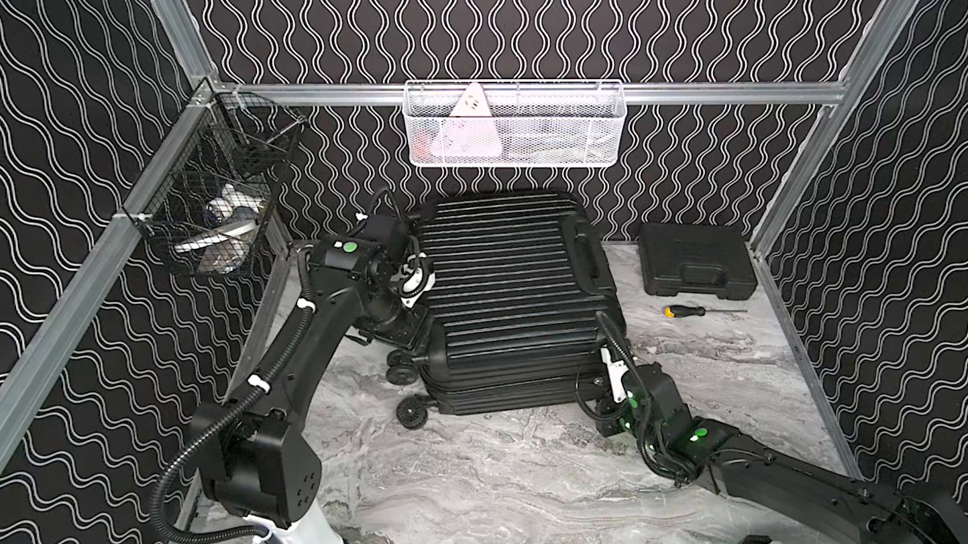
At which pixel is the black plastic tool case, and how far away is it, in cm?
(706, 259), 112.6 cm
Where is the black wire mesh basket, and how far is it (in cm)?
(208, 208), 85.6 cm
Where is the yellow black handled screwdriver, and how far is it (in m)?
(670, 310), 1.079 m
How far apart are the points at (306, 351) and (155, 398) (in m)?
0.492
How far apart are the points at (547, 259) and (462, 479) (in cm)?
41.8
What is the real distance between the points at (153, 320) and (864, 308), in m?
1.222
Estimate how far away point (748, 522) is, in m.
0.823
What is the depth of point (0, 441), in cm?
51.8
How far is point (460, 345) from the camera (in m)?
0.800
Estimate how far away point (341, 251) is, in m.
0.574
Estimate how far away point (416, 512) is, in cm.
84.0
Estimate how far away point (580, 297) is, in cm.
86.4
